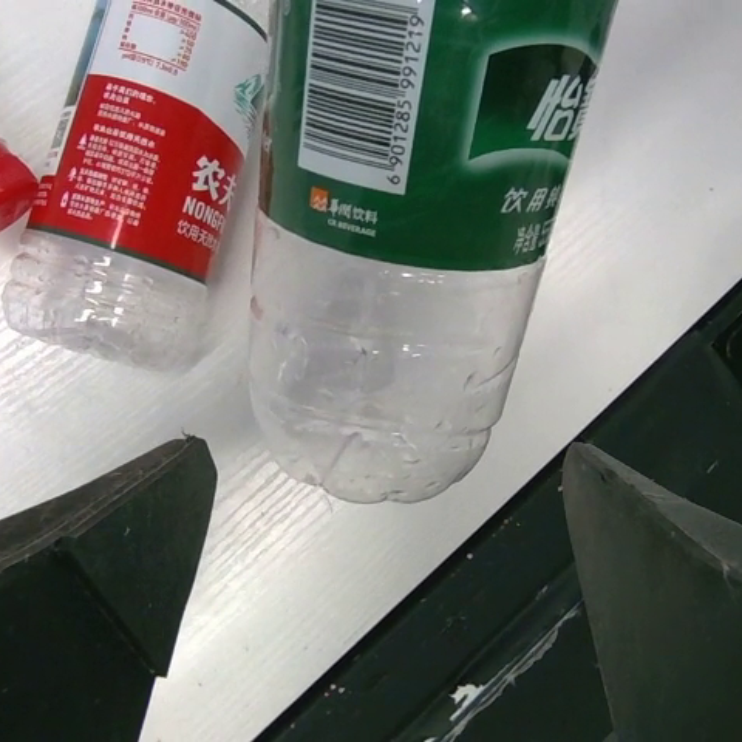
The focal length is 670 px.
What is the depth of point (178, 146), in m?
0.221
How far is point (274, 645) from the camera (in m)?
0.302
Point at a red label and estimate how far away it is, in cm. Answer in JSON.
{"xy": [135, 197], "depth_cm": 21.6}
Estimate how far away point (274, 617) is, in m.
0.301
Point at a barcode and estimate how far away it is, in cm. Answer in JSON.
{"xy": [367, 45], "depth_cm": 10.8}
